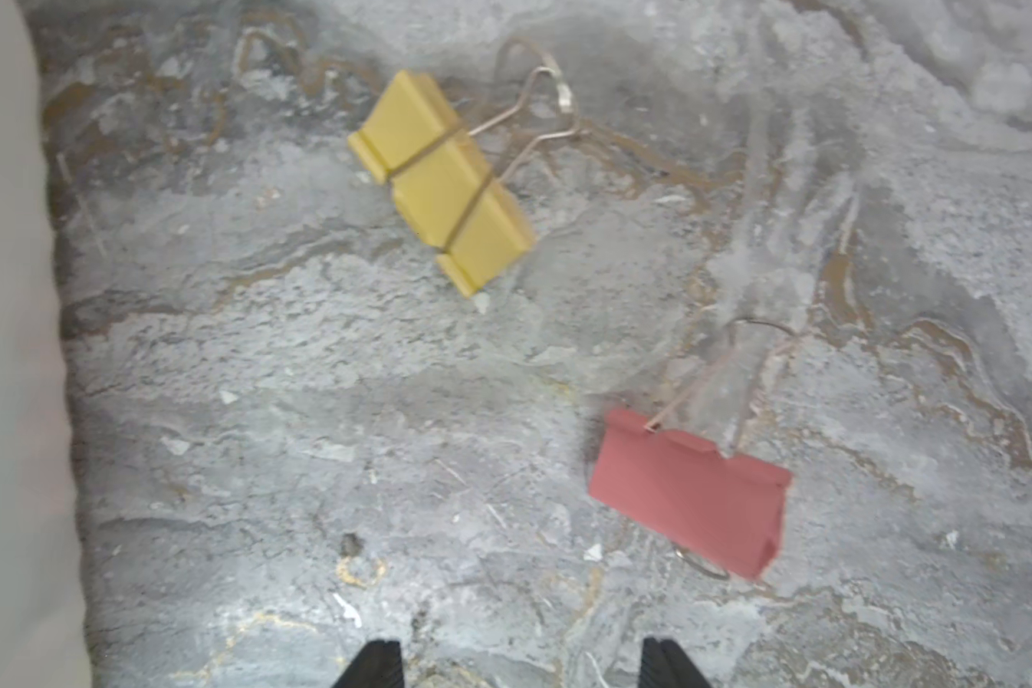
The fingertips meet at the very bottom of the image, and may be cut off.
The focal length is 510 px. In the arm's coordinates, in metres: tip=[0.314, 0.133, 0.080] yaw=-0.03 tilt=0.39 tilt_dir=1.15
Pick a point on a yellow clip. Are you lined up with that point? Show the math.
Yellow clip: at (438, 181)
Spot straight below the gripper: (493, 517)
Offset right in the image ≈ -0.017 m
Offset up in the image ≈ 0.094 m
Image right, in the arm's axes = (cos(yaw), sin(yaw)) = (cos(-0.03), sin(-0.03)) = (1.000, -0.030)
Image up, in the arm's axes = (-sin(yaw), cos(yaw)) = (0.030, 1.000)
Move = offset right × image right + offset up × image up = -0.017 × (1.000, -0.030) + 0.094 × (0.030, 1.000) = (-0.014, 0.095) m
New position = tip + move = (0.314, 0.133) + (-0.014, 0.095) = (0.300, 0.228) m
Length of the move = √((-0.014)² + 0.095²) = 0.096 m
Lined up (within 0.02 m)? 0.096 ≥ 0.02, so no
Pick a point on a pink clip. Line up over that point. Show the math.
Pink clip: at (691, 493)
Spot straight below the gripper: (493, 517)
Offset right in the image ≈ 0.049 m
Offset up in the image ≈ 0.017 m
Image right, in the arm's axes = (cos(yaw), sin(yaw)) = (cos(-0.03), sin(-0.03)) = (1.000, -0.030)
Image up, in the arm's axes = (-sin(yaw), cos(yaw)) = (0.030, 1.000)
Move = offset right × image right + offset up × image up = 0.049 × (1.000, -0.030) + 0.017 × (0.030, 1.000) = (0.050, 0.016) m
New position = tip + move = (0.314, 0.133) + (0.050, 0.016) = (0.364, 0.149) m
Length of the move = √(0.050² + 0.016²) = 0.052 m
Already lined up (within 0.02 m)? 0.052 ≥ 0.02, so no
